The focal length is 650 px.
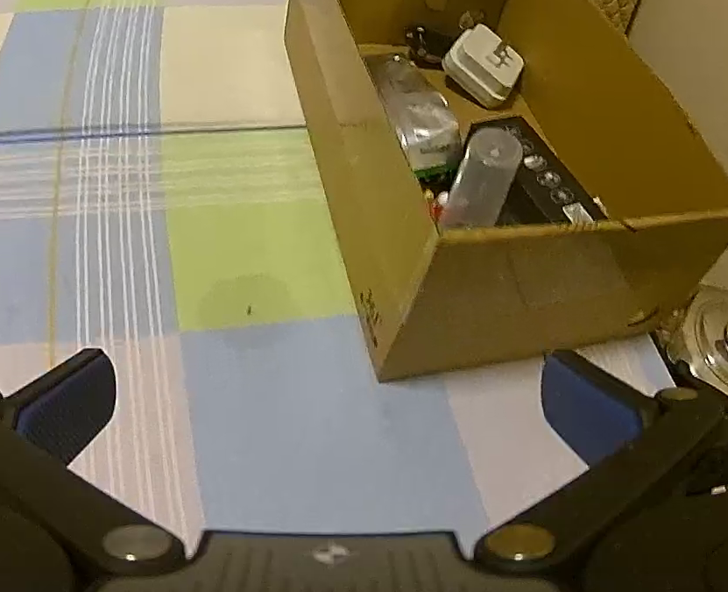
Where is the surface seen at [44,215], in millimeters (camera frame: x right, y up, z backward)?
(-215, 49, -401)

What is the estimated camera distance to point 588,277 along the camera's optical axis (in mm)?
341

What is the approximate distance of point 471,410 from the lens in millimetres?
385

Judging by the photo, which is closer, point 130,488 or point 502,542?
point 502,542

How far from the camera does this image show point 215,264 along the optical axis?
41.2 centimetres

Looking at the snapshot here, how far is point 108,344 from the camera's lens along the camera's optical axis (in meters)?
0.361

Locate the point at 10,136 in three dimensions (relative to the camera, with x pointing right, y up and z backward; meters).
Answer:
(-0.266, 0.113, -0.431)

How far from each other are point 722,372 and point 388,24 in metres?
0.522

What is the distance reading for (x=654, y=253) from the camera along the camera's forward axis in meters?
0.342

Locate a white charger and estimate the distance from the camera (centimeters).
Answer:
(484, 67), 53.1 centimeters

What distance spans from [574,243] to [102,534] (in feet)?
0.926

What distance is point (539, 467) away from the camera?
0.371 m

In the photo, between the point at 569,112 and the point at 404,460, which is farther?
the point at 569,112

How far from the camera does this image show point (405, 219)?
312 mm

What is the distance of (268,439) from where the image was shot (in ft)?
1.152

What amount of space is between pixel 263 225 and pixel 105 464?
194 mm

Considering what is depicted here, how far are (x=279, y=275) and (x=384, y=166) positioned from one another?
0.120 m

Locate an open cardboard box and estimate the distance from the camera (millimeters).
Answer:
(533, 290), 338 millimeters

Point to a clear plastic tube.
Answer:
(480, 176)

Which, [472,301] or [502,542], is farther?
[472,301]
